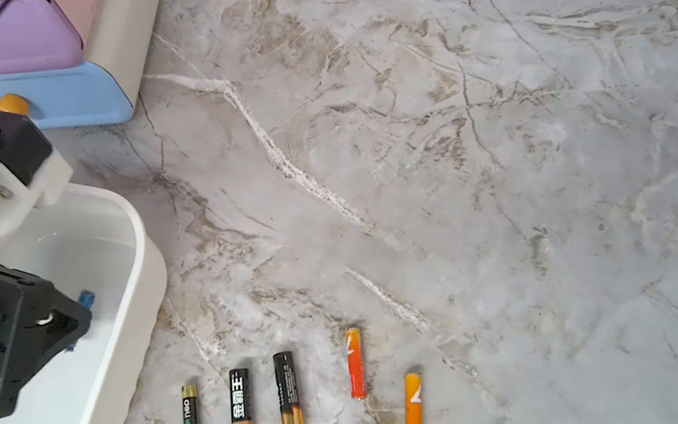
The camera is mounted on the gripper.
Question: the depth at point column 627, row 3? In inches, please. No need to be exact.
Answer: Point column 627, row 3 has a depth from the camera of 16 inches.

Question: the depth at point column 56, row 11? In inches, please. No need to be exact.
Answer: Point column 56, row 11 has a depth from the camera of 12 inches.

Question: the depth at point column 404, row 289? In inches, please. No need to be exact.
Answer: Point column 404, row 289 has a depth from the camera of 13 inches.

Question: the depth at point column 565, row 48? In inches, please. No need to be exact.
Answer: Point column 565, row 48 has a depth from the camera of 16 inches.

Question: the depth at point column 47, row 87? In inches, please. No need to be exact.
Answer: Point column 47, row 87 has a depth from the camera of 15 inches.

